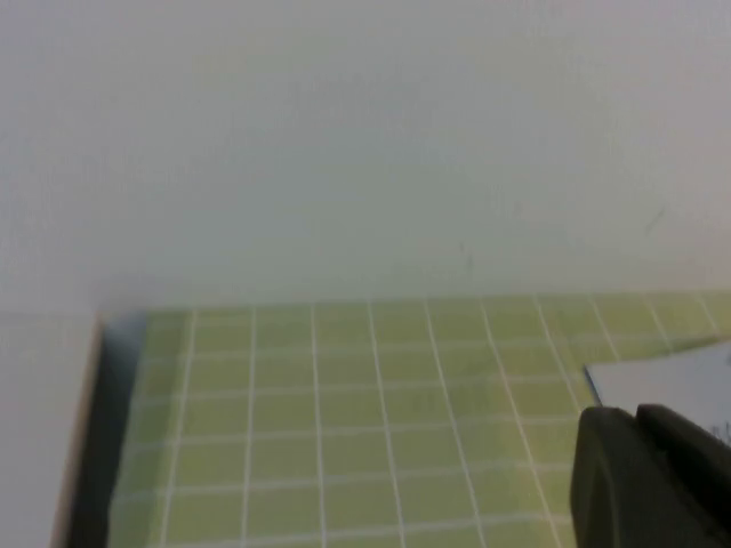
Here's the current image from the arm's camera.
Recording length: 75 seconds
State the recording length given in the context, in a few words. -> 75 seconds
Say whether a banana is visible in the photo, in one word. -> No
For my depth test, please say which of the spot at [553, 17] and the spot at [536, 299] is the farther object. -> The spot at [536, 299]
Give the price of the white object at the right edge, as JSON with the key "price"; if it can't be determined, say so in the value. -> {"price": "can't tell from the photo"}
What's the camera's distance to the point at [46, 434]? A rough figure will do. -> ~503 millimetres
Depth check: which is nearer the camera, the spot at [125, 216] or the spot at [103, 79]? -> The spot at [103, 79]
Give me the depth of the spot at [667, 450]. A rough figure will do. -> ~94 millimetres
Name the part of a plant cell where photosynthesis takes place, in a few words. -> The chloroplast
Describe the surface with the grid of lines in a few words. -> Greenish, with pale grid lines
